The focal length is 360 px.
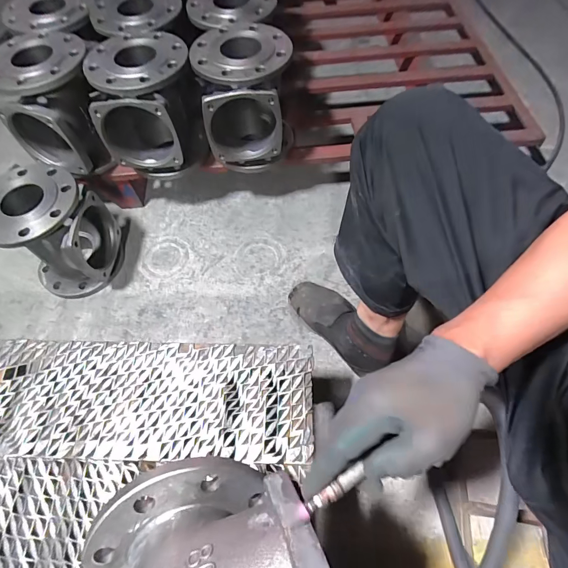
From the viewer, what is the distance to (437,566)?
1.898 ft

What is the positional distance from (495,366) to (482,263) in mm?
126

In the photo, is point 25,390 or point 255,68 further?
point 255,68

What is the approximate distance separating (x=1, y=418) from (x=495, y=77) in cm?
140.3

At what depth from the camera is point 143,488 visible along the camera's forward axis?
33.2 cm

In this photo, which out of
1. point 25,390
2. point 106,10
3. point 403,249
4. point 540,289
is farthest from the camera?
point 106,10

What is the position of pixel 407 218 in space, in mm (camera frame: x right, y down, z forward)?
(134, -72, 393)

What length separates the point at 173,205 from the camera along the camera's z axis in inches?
37.42

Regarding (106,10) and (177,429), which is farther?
(106,10)

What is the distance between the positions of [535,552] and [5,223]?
1.06 metres

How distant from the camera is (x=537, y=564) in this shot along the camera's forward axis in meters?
0.57

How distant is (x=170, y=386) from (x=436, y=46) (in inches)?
50.65

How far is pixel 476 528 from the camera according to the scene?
1.959 feet

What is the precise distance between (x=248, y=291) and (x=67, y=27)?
2.099 ft

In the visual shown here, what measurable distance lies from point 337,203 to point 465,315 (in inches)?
26.66

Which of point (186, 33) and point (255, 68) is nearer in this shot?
point (255, 68)

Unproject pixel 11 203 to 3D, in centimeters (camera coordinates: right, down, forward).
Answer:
(-50.0, -14.7, 66.2)

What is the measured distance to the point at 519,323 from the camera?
0.942ft

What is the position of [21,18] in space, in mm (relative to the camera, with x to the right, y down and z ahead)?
(-533, -538, 732)

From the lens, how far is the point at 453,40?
1.16 metres

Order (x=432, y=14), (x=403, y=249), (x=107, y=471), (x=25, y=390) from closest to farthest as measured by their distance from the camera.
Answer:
(x=403, y=249), (x=107, y=471), (x=25, y=390), (x=432, y=14)

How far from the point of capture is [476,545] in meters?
0.58

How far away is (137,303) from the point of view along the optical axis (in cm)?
82.0
